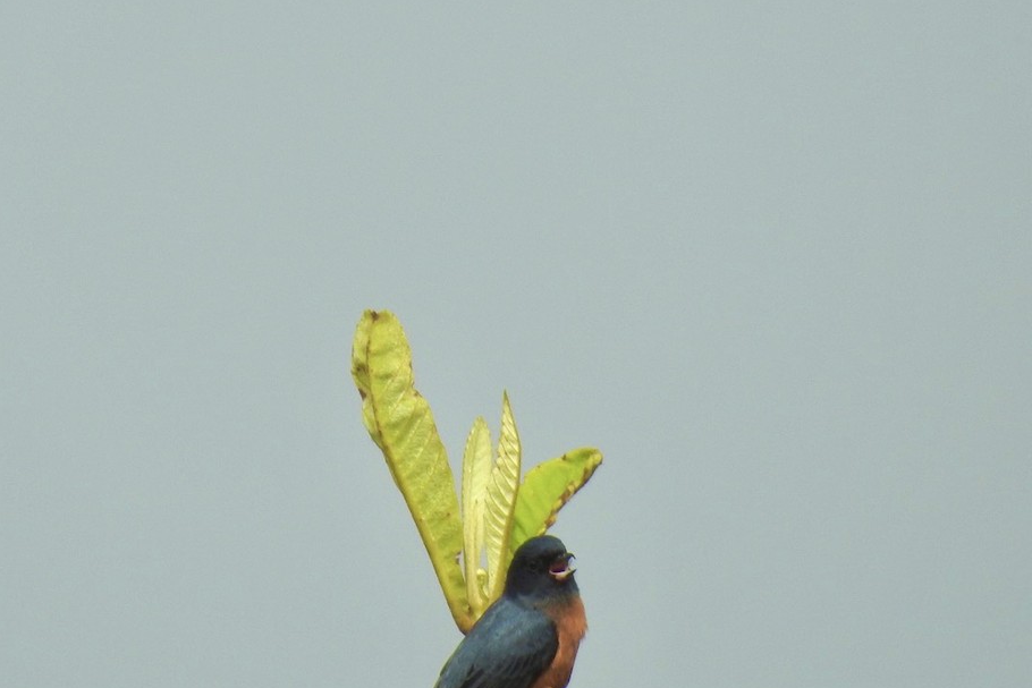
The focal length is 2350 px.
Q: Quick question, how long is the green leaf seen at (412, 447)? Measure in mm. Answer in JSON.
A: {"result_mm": 115}
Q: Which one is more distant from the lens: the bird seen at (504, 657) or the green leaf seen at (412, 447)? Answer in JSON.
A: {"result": "bird"}
